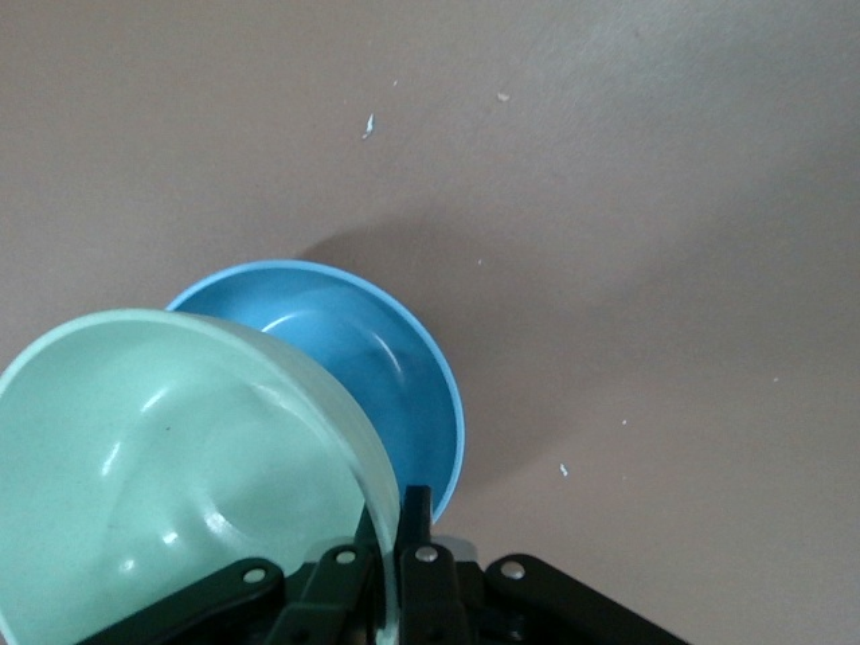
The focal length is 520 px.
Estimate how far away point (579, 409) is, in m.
0.24
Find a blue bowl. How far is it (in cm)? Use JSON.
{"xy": [317, 308], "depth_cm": 23.0}
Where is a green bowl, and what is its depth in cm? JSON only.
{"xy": [178, 446], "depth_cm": 18.5}
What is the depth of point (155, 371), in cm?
17.0
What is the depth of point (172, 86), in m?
0.23
